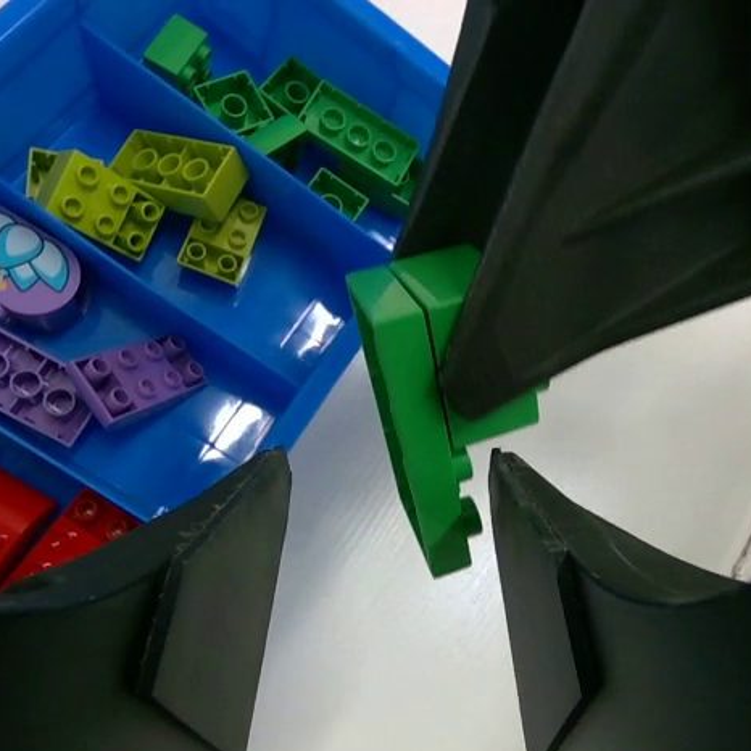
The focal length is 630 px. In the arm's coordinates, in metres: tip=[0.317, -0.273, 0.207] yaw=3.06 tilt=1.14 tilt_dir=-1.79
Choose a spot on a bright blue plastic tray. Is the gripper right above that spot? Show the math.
Bright blue plastic tray: pixel (49, 76)
Spot straight below the gripper: (386, 466)
Error right in the image ≈ -0.127 m
Error up in the image ≈ 0.191 m
Image right, in the arm's axes = (cos(yaw), sin(yaw)) = (cos(3.06), sin(3.06)) = (-0.997, 0.082)
Image up, in the arm's axes = (-sin(yaw), cos(yaw)) = (-0.082, -0.997)
Move = error right × image right + error up × image up = -0.127 × (-0.997, 0.082) + 0.191 × (-0.082, -0.997) = (0.111, -0.201) m
Goal = tip + move = (0.317, -0.273) + (0.111, -0.201) = (0.428, -0.474) m
Distance to move = √(0.111² + (-0.201)²) = 0.230 m
Lined up (within 0.02 m)? 0.230 ≥ 0.02, so no
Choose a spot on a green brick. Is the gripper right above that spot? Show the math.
Green brick: pixel (195, 176)
Spot straight below the gripper: (386, 466)
Error right in the image ≈ -0.060 m
Error up in the image ≈ 0.160 m
Image right, in the arm's axes = (cos(yaw), sin(yaw)) = (cos(3.06), sin(3.06)) = (-0.997, 0.082)
Image up, in the arm's axes = (-sin(yaw), cos(yaw)) = (-0.082, -0.997)
Move = error right × image right + error up × image up = -0.060 × (-0.997, 0.082) + 0.160 × (-0.082, -0.997) = (0.047, -0.164) m
Goal = tip + move = (0.317, -0.273) + (0.047, -0.164) = (0.364, -0.437) m
Distance to move = √(0.047² + (-0.164)²) = 0.171 m
Lined up (within 0.02 m)? 0.171 ≥ 0.02, so no
